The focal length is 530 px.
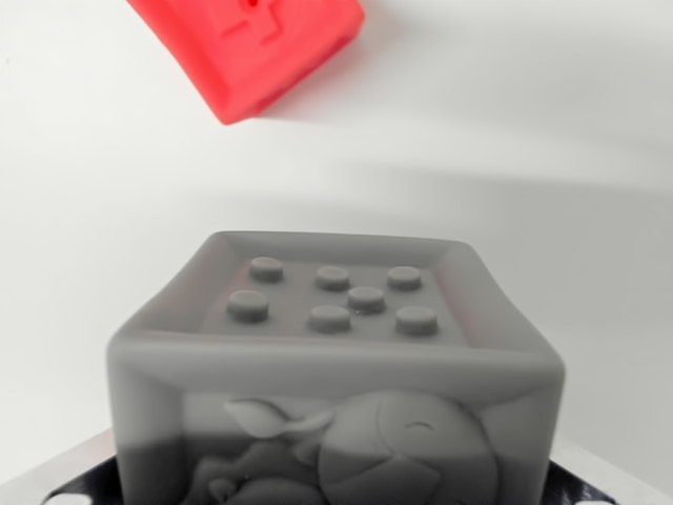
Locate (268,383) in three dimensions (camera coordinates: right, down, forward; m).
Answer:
(-0.010, 0.017, 0.069)

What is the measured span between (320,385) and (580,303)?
0.202 metres

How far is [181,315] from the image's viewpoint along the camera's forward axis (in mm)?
77

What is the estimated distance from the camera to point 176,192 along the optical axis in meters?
0.225

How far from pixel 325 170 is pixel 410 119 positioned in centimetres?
4.0

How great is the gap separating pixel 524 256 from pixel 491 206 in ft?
0.089

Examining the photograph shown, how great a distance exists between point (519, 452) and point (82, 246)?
0.691ft

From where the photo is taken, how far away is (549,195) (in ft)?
0.738

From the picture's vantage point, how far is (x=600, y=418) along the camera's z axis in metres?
0.256

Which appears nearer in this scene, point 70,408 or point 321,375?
point 321,375

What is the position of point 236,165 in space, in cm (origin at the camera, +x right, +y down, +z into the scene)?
(-4.5, -3.7, 22.1)

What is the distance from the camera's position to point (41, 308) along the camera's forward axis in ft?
0.783

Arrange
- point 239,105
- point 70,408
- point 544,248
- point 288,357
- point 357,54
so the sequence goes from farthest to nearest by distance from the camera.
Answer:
point 70,408, point 544,248, point 357,54, point 239,105, point 288,357

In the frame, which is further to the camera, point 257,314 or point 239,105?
point 239,105

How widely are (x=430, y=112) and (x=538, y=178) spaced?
54mm

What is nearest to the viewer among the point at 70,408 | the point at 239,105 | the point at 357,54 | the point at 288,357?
the point at 288,357

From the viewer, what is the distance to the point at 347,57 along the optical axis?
0.687 feet

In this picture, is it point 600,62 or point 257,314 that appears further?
point 600,62

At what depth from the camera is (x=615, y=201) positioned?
22.6 cm

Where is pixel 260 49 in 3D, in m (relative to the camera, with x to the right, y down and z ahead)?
(-0.025, -0.062, 0.161)

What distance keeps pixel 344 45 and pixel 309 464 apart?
0.558 ft

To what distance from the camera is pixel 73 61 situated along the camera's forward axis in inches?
8.26

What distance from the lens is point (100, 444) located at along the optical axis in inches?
3.33
